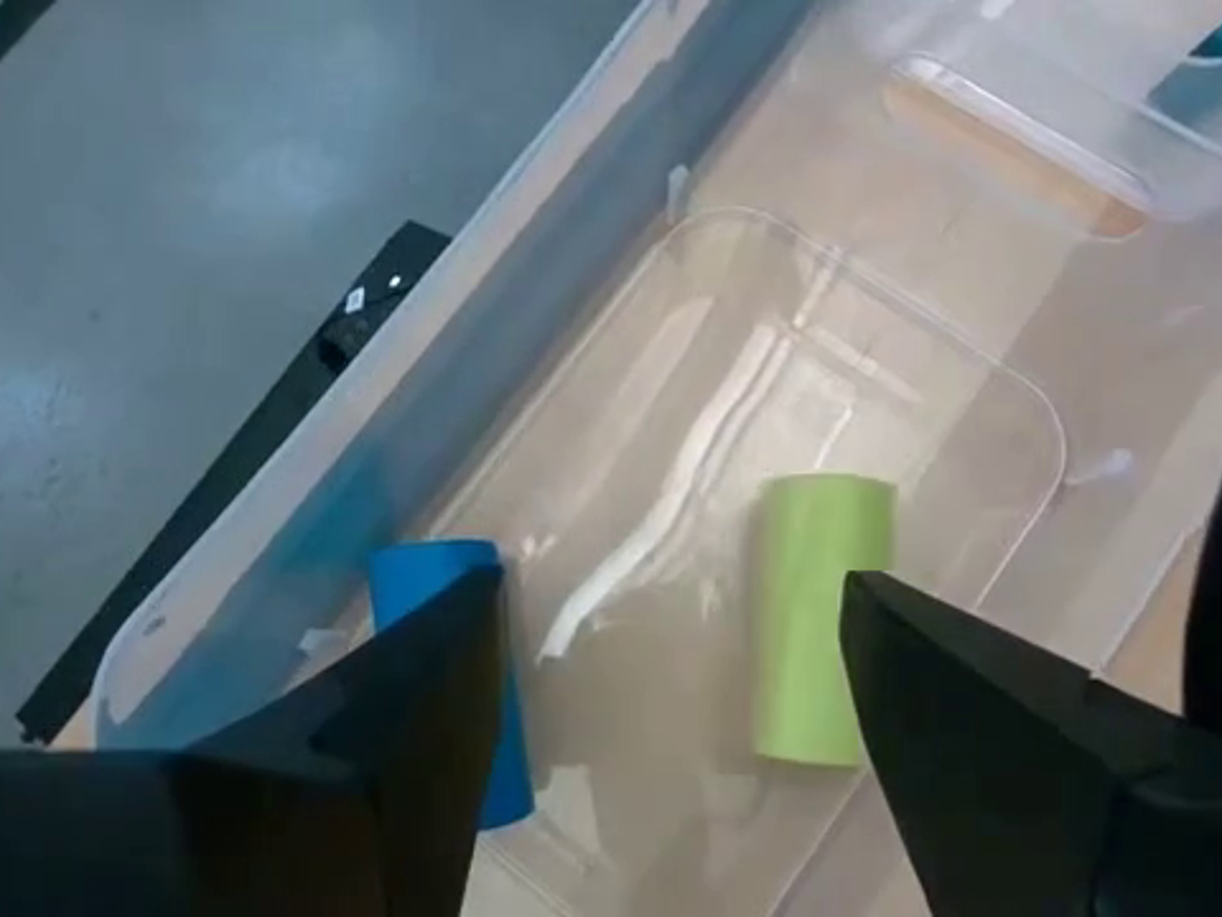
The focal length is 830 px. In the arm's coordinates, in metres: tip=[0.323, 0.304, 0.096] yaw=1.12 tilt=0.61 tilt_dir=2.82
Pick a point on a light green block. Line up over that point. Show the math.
Light green block: at (823, 533)
Spot straight below the gripper: (658, 644)
Gap right in the image ~ 0.039 m
Gap up in the image ~ 0.025 m
Image right, in the arm's axes = (cos(yaw), sin(yaw)) = (cos(1.12), sin(1.12)) = (0.436, 0.900)
Image up, in the arm's axes = (-sin(yaw), cos(yaw)) = (-0.900, 0.436)
Move = gap right * image right + gap up * image up = 0.039 * (0.436, 0.900) + 0.025 * (-0.900, 0.436) = (-0.005, 0.046) m
Goal = tip + move = (0.323, 0.304) + (-0.005, 0.046) = (0.318, 0.350) m
Length of the move = sqrt((-0.005)**2 + 0.046**2) = 0.046 m
Lined up already (within 0.02 m)? 0.046 >= 0.02, so no
